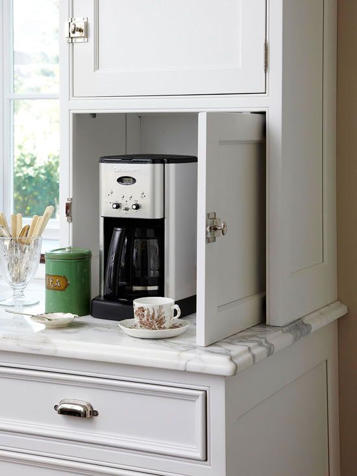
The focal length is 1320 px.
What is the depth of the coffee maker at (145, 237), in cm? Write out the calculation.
Opposite edges: (131, 154), (130, 318)
Actual size ≈ 35.5 cm
Apparent size = sqrt((131 - 130)^2 + (318 - 154)^2) = 164 px
Distance from the camera = focal length * actual size / apparent size = 1320 * 35.5 / 164 = 285.7 cm
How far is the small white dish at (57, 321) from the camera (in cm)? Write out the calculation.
Opposite edges: (30, 320), (78, 316)
Actual size ≈ 10.1 cm
Apparent size = sqrt((78 - 30)^2 + (320 - 316)^2) = 48 px
Distance from the camera = focal length * actual size / apparent size = 1320 * 10.1 / 48 = 277.8 cm
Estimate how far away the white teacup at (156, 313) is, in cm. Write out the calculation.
Opposite edges: (133, 313), (180, 313)
Actual size ≈ 9.7 cm
Apparent size = 180 - 133 = 47 px
Distance from the camera = focal length * actual size / apparent size = 1320 * 9.7 / 47 = 272.4 cm
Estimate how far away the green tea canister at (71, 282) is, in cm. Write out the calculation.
Opposite edges: (68, 247), (68, 312)
Actual size ≈ 14.3 cm
Apparent size = 312 - 247 = 65 px
Distance from the camera = focal length * actual size / apparent size = 1320 * 14.3 / 65 = 290.4 cm
